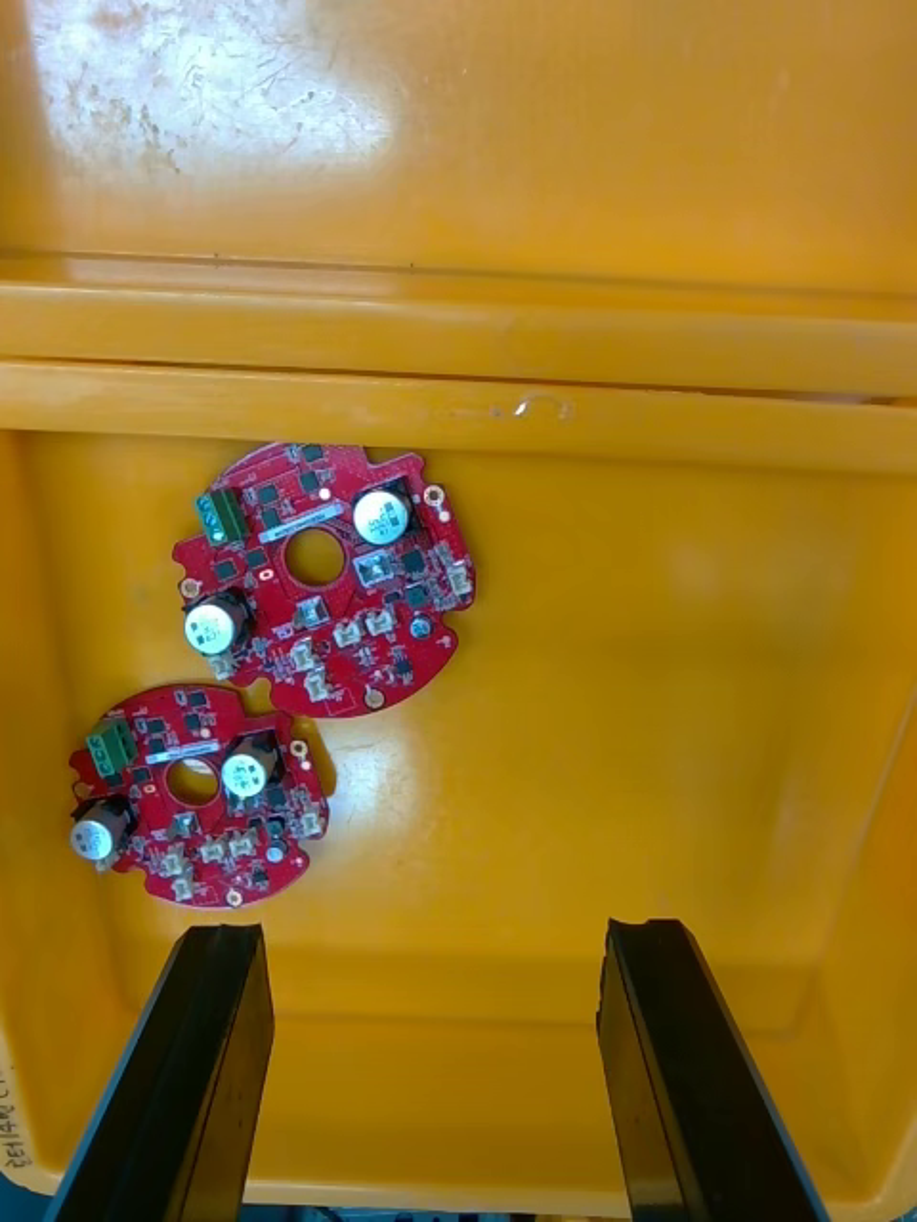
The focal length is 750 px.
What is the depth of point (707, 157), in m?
0.198
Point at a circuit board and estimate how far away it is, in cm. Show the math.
Position in the image: (402, 548)
Opposite edges: (186, 573), (473, 589)
Size in pixels = sqrt((473 - 186)^2 + (589 - 573)^2) = 287 px
Real size ≈ 9.2 cm
Depth = focal length * real size / size in pixels = 750 * 9.2 / 287 = 24.0 cm
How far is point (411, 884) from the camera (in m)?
0.300
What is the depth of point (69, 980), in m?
0.291
